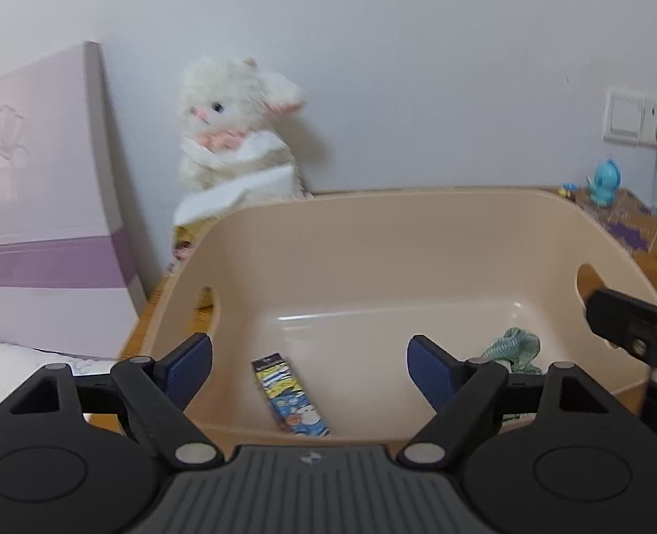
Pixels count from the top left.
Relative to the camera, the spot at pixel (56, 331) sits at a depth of 632 mm.
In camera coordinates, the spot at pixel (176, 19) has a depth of 437 mm.
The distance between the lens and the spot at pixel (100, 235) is 529 mm.
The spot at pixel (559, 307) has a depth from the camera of 300 mm.
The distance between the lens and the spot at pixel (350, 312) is 364 mm.
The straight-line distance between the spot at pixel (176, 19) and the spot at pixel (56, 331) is 617 mm.
